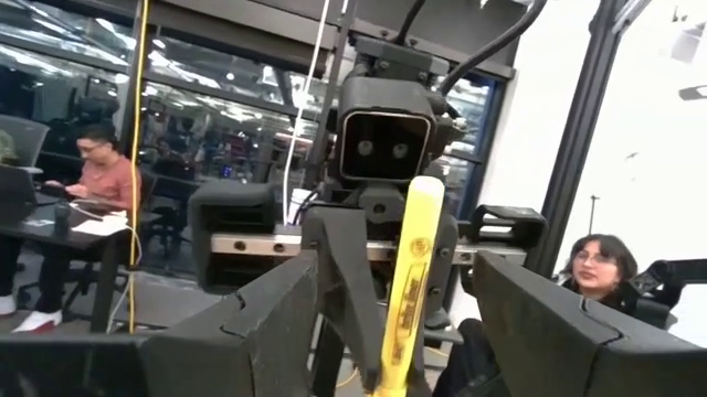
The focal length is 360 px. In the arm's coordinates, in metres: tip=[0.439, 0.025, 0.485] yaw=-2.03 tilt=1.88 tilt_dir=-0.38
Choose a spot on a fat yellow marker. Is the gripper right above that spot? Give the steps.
Fat yellow marker: pixel (425, 193)
Where the gripper would land: (389, 264)
Offset right in the picture ~ 0.005 m
Offset up in the picture ~ -0.002 m
Picture right, in the arm's axes = (cos(yaw), sin(yaw)) = (cos(-2.03), sin(-2.03)) = (-0.443, -0.896)
Picture up, in the arm's axes = (-sin(yaw), cos(yaw)) = (0.896, -0.443)
Move = offset right * picture right + offset up * picture up = 0.005 * (-0.443, -0.896) + (-0.002) * (0.896, -0.443) = (-0.004, -0.004) m
Goal = tip + move = (0.439, 0.025) + (-0.004, -0.004) = (0.435, 0.021) m
Length of the move = sqrt((-0.004)**2 + (-0.004)**2) = 0.006 m
Lined up (within 0.02 m)? 0.006 < 0.02, so yes
